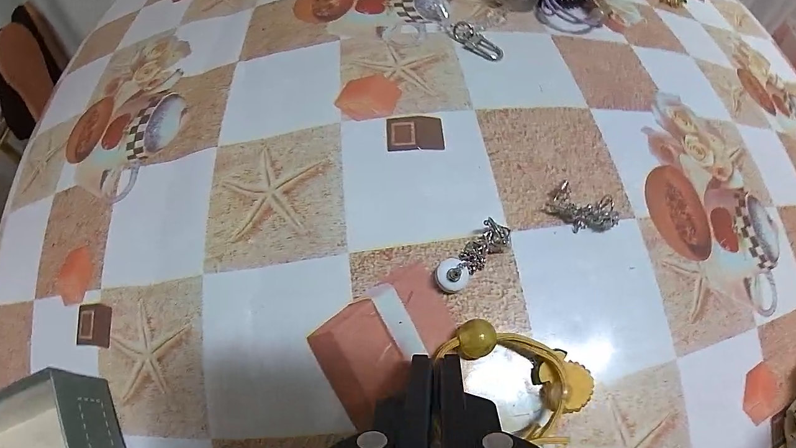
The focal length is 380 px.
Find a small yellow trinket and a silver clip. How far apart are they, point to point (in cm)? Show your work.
Small yellow trinket: pixel (476, 335), depth ~ 13.3 cm
Silver clip: pixel (462, 32), depth ~ 19.5 cm
Difference in the image plane ~ 16.2 cm
Depth difference = 19.5 - 13.3 = 6.2 cm
Total distance = sqrt(difference in the image plane**2 + depth difference**2) = sqrt(16.2**2 + 6.2**2) = 17.3 cm
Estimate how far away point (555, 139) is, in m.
0.172
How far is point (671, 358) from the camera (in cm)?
13.9
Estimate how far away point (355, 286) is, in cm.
14.1
